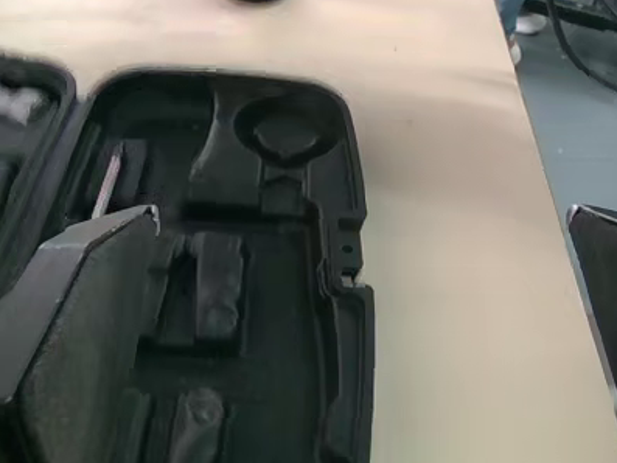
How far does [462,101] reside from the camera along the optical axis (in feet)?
1.280

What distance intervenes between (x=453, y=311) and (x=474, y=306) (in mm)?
11

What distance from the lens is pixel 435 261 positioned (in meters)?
0.301

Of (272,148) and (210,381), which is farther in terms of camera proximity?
(272,148)

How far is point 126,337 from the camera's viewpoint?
8.7cm

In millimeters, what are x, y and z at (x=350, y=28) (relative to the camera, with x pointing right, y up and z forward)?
(31, 149, 441)

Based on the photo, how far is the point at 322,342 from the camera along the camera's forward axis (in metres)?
0.247

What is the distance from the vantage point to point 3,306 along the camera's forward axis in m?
0.068

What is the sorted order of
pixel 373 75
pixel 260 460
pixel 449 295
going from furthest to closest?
pixel 373 75 > pixel 449 295 > pixel 260 460

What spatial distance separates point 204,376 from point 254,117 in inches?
5.89

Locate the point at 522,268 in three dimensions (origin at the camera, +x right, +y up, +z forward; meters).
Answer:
(0.106, -0.018, 0.303)

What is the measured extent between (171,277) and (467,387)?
0.430 feet

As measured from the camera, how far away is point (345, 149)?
311 mm

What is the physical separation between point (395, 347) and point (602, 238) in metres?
0.181

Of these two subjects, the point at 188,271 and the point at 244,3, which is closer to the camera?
the point at 188,271

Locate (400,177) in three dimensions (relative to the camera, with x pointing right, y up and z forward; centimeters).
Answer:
(5.1, 3.0, 33.9)

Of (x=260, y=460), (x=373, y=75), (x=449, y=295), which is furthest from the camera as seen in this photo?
(x=373, y=75)

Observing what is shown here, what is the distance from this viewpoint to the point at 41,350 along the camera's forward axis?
0.063 meters

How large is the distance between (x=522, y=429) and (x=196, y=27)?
0.330 meters

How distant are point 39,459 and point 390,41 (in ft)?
1.355

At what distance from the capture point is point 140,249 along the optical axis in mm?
95

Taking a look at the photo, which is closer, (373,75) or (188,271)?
(188,271)

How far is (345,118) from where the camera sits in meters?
0.322
